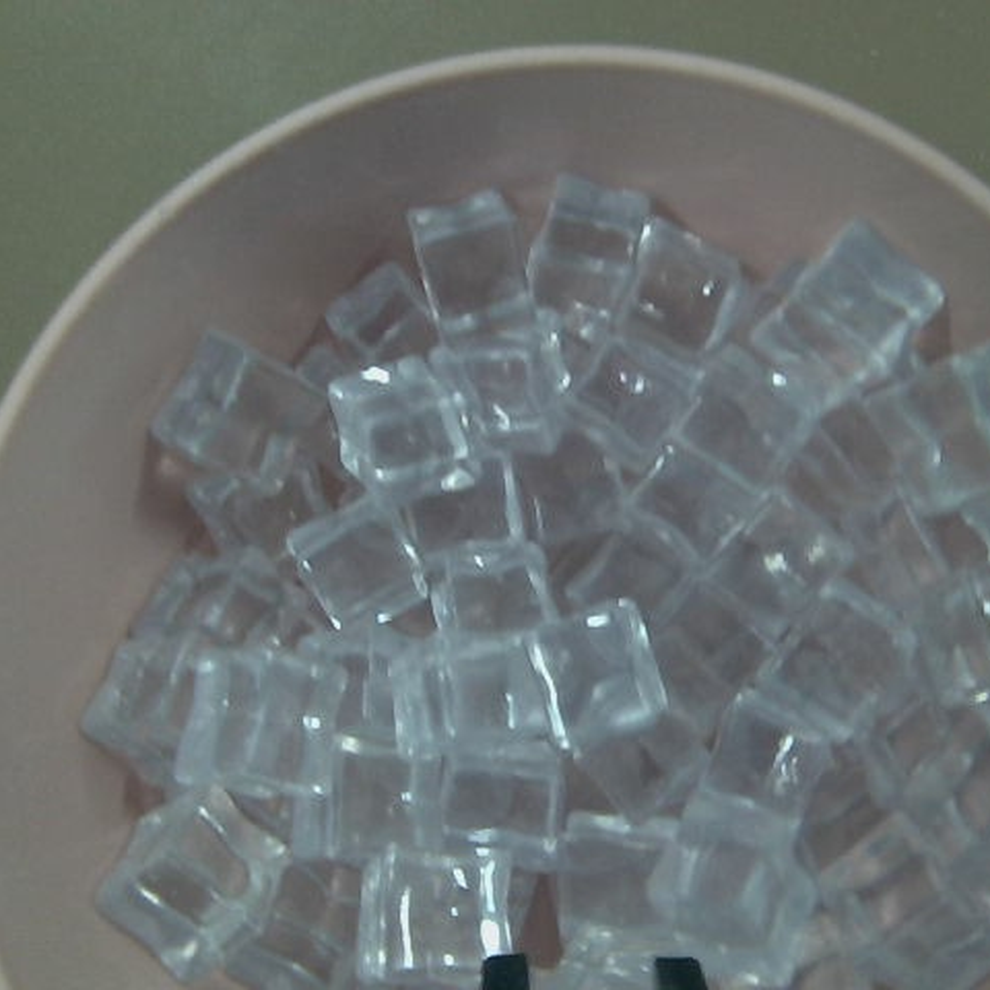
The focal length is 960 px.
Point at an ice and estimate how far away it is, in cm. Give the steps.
Pixel: (190, 887)
Edge pixels: (134, 829), (254, 931)
Span in pixels = sqrt((254 - 134)^2 + (931 - 829)^2) = 157 px
True span ≈ 2.9 cm
Distance = focal length * true span / span in pixels = 960 * 2.9 / 157 = 17.7 cm
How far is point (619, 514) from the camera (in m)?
0.198
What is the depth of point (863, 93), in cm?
26.7
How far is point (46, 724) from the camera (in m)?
0.170
